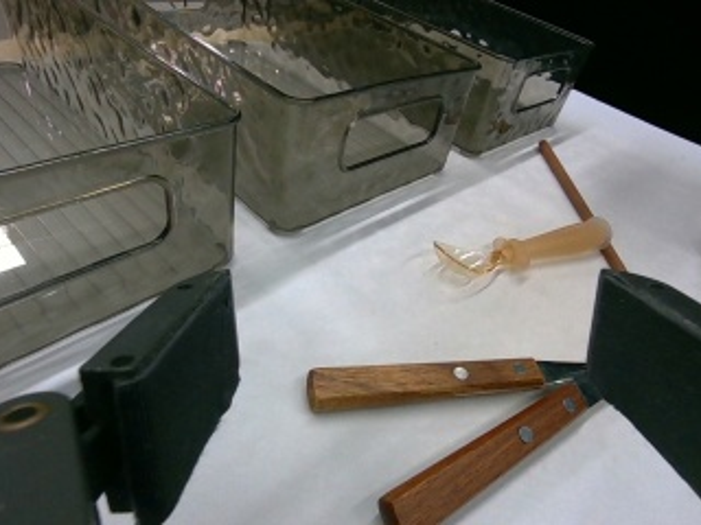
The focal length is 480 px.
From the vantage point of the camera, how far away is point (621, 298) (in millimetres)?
85

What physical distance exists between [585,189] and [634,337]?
12.49 inches

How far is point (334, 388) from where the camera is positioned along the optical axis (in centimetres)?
17.9

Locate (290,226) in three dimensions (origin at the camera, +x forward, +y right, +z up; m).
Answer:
(0.254, -0.031, 0.019)

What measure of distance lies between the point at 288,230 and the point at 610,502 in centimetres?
18.8

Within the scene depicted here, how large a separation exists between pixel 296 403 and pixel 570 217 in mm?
241

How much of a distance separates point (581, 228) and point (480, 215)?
61 millimetres

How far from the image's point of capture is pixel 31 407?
0.210 ft

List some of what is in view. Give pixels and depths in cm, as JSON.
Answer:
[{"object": "translucent amber spoon", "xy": [531, 248], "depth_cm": 26.8}]

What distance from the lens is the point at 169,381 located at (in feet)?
0.231

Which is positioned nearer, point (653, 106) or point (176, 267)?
point (176, 267)

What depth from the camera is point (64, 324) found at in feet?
0.594

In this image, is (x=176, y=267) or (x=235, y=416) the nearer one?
(x=235, y=416)

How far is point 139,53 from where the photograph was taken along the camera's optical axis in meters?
0.225

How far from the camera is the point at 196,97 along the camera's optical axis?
20.4 centimetres

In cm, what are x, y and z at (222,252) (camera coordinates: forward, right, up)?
(22.4, -5.9, 0.5)

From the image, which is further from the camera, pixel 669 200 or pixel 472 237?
pixel 669 200

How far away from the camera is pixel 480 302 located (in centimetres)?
24.3
